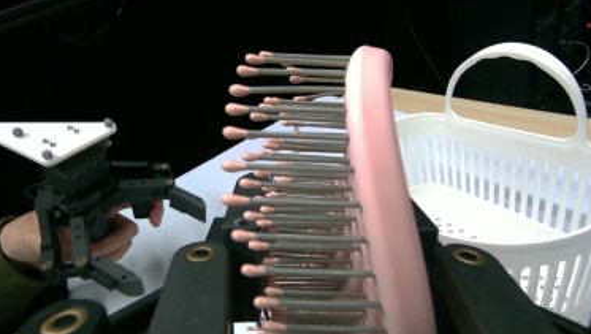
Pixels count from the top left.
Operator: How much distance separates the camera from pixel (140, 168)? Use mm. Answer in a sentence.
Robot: The camera depth at pixel (140, 168) is 322 mm.
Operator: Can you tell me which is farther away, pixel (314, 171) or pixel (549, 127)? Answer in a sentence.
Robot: Measured from the camera, the farther of pixel (314, 171) and pixel (549, 127) is pixel (549, 127).
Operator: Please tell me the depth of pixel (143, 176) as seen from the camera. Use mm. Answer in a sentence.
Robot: Pixel (143, 176) sits 320 mm from the camera.
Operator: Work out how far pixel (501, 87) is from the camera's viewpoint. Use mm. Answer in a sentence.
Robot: Pixel (501, 87) sits 1265 mm from the camera.
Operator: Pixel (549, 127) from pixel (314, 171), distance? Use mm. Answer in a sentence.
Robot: The segment joining pixel (549, 127) and pixel (314, 171) has a length of 416 mm.
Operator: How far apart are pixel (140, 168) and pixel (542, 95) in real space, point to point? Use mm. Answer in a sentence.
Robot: Measured in 3D, the distance from pixel (140, 168) to pixel (542, 95) is 1467 mm.
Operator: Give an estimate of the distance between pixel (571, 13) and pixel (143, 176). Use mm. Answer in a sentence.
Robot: The straight-line distance between pixel (571, 13) and pixel (143, 176) is 1612 mm.
